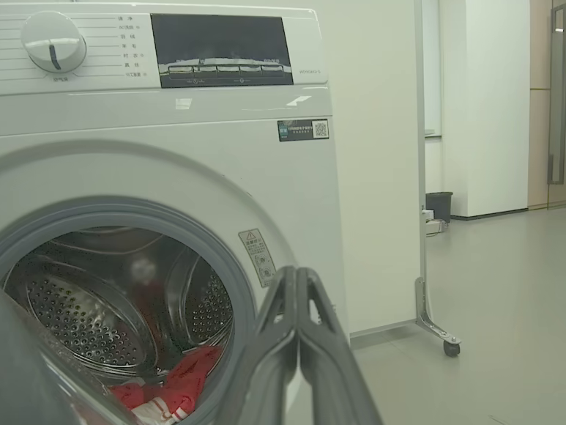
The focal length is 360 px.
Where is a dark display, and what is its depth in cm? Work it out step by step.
Pixel: (222, 50)
Edges: (156, 50), (288, 50)
Span in the image = 288 - 156 = 132 px
Actual span: about 14.5 cm
Distance = focal length * actual span / span in the image = 360 * 14.5 / 132 = 39.5 cm
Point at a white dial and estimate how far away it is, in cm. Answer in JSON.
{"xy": [52, 40], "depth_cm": 33.9}
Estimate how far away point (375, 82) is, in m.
1.048
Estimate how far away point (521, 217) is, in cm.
316.5
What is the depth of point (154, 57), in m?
0.375
